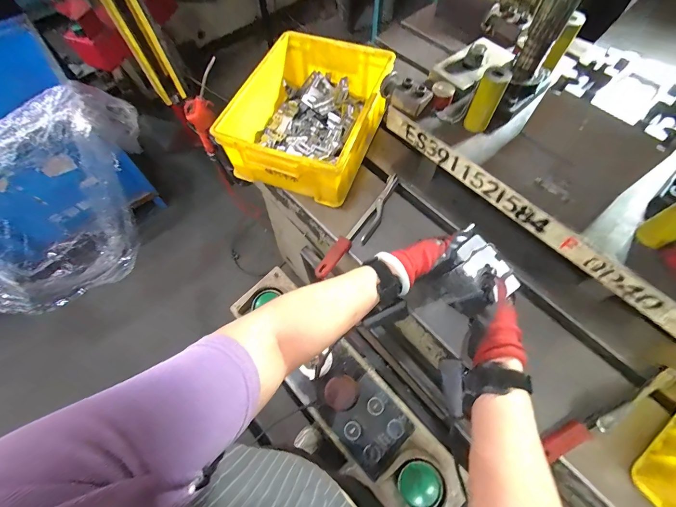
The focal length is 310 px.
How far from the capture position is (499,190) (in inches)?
19.92

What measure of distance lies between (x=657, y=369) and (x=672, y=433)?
88mm

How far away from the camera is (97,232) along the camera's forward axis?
1.62 m

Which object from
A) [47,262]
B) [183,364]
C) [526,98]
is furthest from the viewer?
[47,262]

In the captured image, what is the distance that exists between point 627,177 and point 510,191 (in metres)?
0.16

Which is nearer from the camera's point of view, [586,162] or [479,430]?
[479,430]

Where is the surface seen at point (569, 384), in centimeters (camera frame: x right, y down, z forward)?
(37.0, 20.9, 49.4)

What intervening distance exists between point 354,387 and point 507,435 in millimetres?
327

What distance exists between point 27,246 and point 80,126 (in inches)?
26.92

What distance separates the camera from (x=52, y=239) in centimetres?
155.4

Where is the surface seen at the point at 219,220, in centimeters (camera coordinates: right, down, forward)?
(-70.8, -20.0, 185.7)

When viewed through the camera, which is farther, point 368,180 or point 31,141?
point 31,141

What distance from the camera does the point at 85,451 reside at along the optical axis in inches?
6.82

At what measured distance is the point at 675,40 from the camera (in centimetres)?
100.2

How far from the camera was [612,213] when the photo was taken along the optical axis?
47.4cm

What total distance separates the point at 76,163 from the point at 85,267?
575mm

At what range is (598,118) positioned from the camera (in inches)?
17.61

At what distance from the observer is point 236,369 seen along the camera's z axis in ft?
0.90

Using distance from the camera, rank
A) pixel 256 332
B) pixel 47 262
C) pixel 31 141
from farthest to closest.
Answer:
pixel 47 262 → pixel 31 141 → pixel 256 332

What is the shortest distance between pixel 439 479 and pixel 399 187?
53.5 centimetres

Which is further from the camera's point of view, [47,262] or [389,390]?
[47,262]

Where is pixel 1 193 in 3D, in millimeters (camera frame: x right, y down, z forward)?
(-1429, -253, 1318)

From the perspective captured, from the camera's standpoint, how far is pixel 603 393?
1.572 feet
